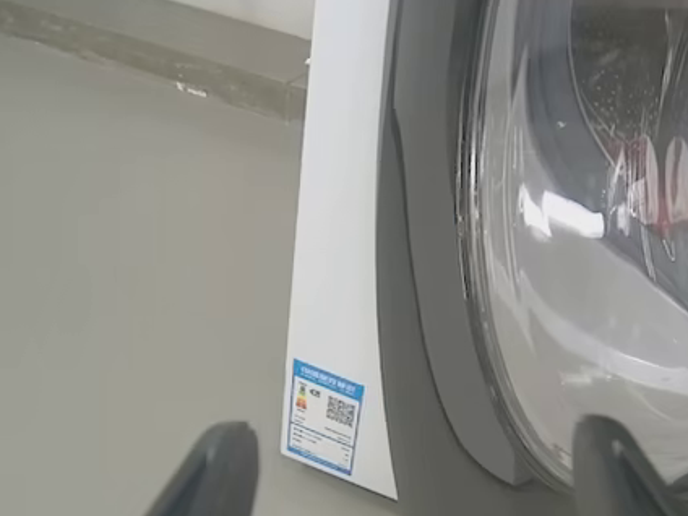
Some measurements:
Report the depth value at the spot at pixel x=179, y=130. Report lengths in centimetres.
125.4 centimetres
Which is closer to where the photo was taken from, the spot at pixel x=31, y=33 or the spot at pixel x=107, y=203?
the spot at pixel x=107, y=203
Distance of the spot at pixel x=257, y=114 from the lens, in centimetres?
131.3 centimetres
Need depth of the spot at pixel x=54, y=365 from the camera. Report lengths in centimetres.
84.1 centimetres
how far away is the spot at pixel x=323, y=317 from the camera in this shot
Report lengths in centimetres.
64.5 centimetres
